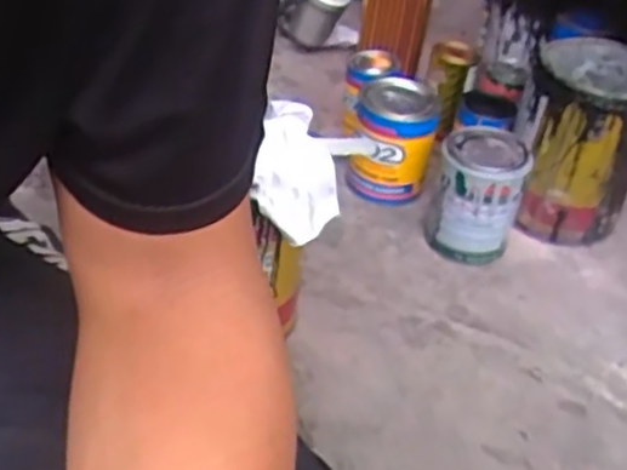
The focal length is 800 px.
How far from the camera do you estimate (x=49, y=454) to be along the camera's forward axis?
36.7cm

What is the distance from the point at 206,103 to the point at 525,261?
2.402 feet

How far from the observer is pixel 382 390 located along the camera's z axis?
802mm

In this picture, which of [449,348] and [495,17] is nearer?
[449,348]

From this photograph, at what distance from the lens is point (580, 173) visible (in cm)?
94.1

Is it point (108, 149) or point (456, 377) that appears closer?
point (108, 149)

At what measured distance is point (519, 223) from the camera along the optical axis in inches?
39.75

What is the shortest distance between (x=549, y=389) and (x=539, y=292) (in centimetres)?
14.9

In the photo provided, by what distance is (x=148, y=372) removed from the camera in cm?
31.8

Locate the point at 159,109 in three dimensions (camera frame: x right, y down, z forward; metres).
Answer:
(-0.055, -0.045, 0.290)

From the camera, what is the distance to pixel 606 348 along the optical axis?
87.3 centimetres

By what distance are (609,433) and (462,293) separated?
227mm

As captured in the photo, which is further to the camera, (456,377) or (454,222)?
(454,222)

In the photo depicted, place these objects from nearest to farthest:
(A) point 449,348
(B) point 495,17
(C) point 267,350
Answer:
(C) point 267,350, (A) point 449,348, (B) point 495,17

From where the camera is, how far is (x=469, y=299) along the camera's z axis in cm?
92.5

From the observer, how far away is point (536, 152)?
3.137 feet

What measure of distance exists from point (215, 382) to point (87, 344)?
0.215 feet

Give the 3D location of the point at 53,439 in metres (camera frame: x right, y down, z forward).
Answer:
(-0.119, 0.093, 0.369)

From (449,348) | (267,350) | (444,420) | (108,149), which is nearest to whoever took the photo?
(108,149)

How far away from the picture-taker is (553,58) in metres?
0.948

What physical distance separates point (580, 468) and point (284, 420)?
0.524 metres

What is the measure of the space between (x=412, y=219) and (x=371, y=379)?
0.291 metres

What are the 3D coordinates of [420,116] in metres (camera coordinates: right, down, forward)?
(0.133, -0.148, 0.998)
